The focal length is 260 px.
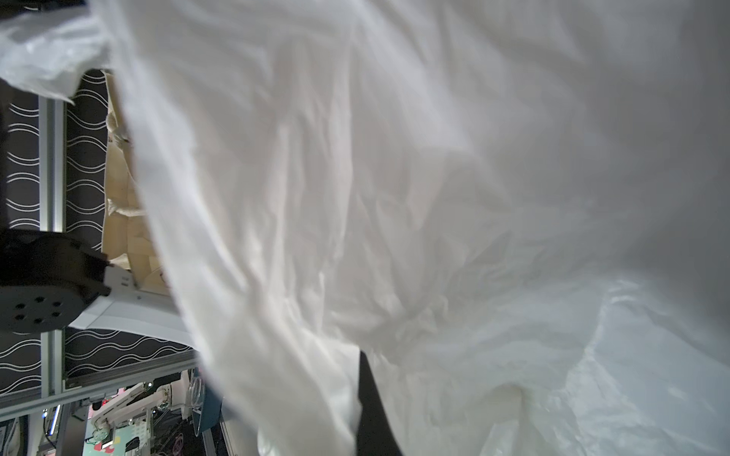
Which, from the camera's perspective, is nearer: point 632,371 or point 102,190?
point 632,371

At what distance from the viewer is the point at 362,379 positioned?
3.03 inches

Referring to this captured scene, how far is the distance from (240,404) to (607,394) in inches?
6.18

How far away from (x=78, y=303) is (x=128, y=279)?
0.054 metres

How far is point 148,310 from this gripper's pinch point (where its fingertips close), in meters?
0.351

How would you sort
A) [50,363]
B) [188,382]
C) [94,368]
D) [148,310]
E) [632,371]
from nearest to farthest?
[632,371]
[148,310]
[50,363]
[94,368]
[188,382]

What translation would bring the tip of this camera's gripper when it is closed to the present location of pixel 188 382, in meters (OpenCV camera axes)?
(-0.752, 0.646, 1.079)

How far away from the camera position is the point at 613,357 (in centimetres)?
11.5

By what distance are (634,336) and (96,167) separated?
2.585 feet

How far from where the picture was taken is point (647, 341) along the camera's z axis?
10.9cm

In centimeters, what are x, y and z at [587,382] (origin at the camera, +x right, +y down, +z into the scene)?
(11.1, 7.1, 12.0)

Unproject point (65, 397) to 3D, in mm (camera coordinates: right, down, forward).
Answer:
(-629, 365, 559)

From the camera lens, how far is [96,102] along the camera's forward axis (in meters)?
0.505

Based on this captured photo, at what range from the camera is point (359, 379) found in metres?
0.077

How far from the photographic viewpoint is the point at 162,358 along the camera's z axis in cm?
69.5

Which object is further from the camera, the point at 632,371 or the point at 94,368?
the point at 94,368

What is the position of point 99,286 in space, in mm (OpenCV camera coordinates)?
(-290, 71, 293)

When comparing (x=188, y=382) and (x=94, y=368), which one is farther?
(x=188, y=382)

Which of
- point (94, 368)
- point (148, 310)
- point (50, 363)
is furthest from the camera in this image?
point (94, 368)

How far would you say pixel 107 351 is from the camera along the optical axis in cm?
61.4

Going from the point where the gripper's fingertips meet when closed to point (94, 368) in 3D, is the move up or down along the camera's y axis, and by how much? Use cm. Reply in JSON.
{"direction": "down", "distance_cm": 27.7}

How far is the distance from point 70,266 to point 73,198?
1.174 ft

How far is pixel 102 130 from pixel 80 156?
62 millimetres

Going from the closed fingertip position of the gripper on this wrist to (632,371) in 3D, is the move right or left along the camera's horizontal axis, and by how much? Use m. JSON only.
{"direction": "right", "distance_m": 0.124}

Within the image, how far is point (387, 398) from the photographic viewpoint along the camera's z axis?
0.387 ft

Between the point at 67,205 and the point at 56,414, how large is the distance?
1.884 ft

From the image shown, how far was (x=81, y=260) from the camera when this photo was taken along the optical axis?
11.76 inches
